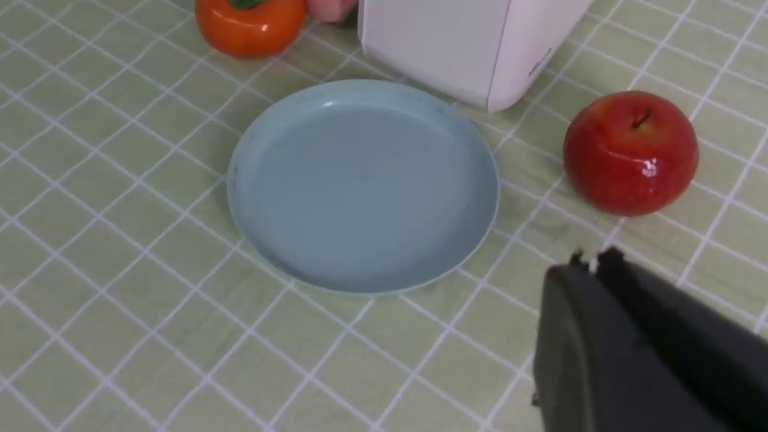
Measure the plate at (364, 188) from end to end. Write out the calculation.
Actual span: about 18.8 cm
Edges: (228, 187), (499, 187)
Apparent span = 499 - 228 = 271 px
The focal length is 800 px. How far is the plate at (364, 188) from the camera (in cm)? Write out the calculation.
Distance = focal length * actual span / apparent span = 800 * 18.8 / 271 = 55.5 cm
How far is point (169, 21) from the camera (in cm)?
71.7
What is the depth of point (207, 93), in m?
0.66
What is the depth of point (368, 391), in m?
0.48
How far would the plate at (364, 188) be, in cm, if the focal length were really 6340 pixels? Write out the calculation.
Distance = focal length * actual span / apparent span = 6340 * 18.8 / 271 = 439.8 cm
